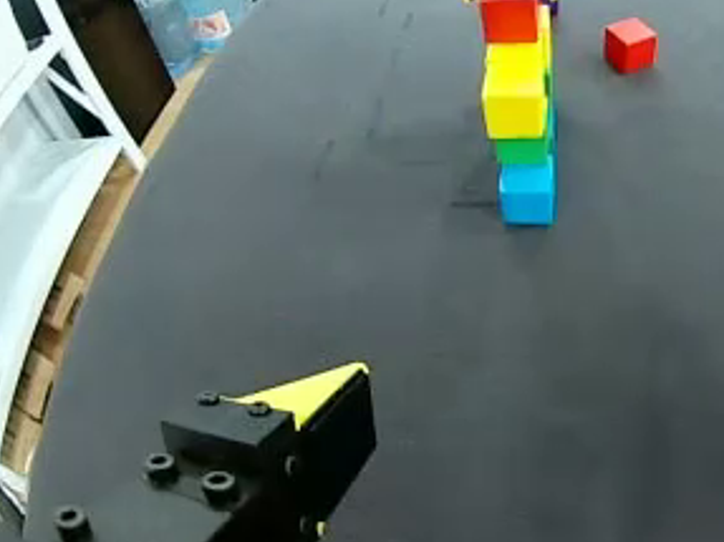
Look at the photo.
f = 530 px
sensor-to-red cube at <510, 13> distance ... 10.1 in
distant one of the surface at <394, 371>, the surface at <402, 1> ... The surface at <402, 1>
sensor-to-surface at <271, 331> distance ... 13.0 in
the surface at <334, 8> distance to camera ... 20.7 in
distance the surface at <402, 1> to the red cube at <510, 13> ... 11.1 in
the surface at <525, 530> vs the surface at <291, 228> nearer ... The surface at <525, 530>
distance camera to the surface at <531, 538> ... 8.8 in
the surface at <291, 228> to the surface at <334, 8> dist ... 11.4 in
